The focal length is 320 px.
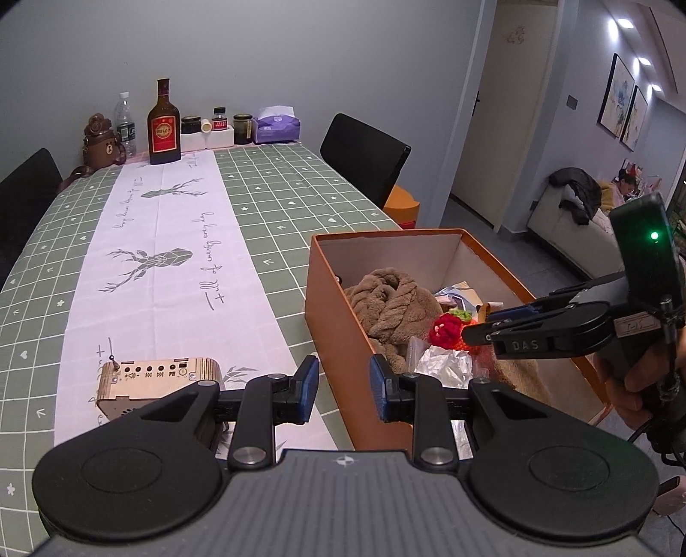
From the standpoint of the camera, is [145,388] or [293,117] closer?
[145,388]

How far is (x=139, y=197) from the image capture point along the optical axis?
1.946 ft

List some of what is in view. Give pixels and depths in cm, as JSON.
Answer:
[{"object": "fruit", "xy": [446, 328], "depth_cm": 28.8}, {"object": "small wooden radio-like box", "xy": [154, 381], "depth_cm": 21.4}, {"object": "purple tissue pack", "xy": [277, 127], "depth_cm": 94.4}]

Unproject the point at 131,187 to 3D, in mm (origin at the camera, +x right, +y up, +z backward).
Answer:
(-526, 247, -635)

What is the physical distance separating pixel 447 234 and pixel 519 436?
36.9cm

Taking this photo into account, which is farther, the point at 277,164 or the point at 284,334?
the point at 277,164

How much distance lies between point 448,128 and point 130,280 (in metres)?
1.465

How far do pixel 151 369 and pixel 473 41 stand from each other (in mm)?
1648

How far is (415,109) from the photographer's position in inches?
47.80

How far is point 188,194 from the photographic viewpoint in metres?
0.623

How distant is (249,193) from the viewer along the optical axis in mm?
661

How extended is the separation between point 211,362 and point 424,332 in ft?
0.661

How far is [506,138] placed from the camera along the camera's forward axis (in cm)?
213.8

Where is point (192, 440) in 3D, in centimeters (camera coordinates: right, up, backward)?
(-3.5, -3.5, -6.1)

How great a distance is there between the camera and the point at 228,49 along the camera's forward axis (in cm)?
76.5

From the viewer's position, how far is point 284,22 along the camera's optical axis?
0.776 m

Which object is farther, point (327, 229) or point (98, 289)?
point (327, 229)

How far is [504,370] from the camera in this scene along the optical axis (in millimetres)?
254
